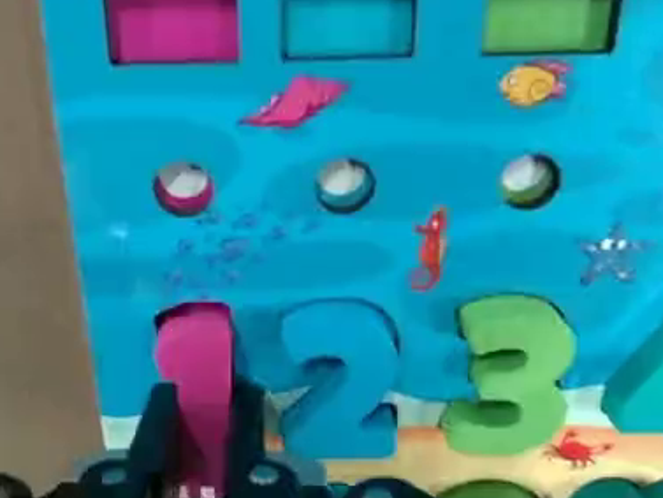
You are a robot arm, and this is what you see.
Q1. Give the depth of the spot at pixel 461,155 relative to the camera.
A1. 13.8cm

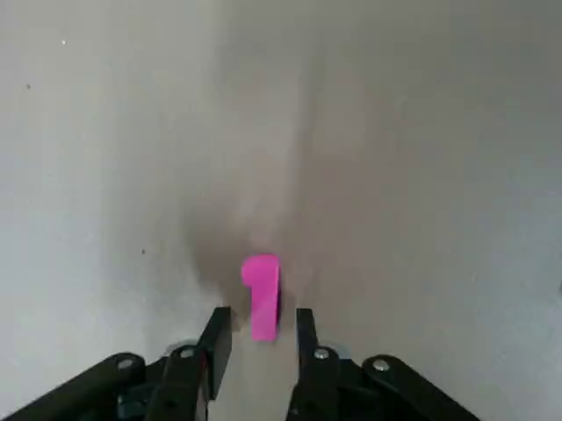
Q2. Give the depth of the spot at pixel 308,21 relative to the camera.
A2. 13.6cm

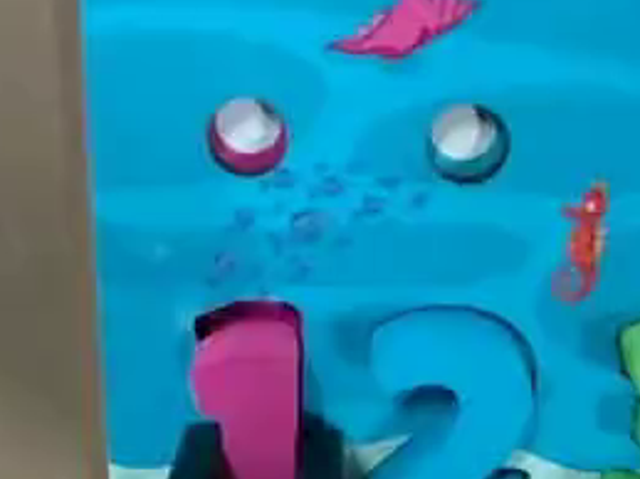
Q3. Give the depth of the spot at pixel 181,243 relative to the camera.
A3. 14.8cm

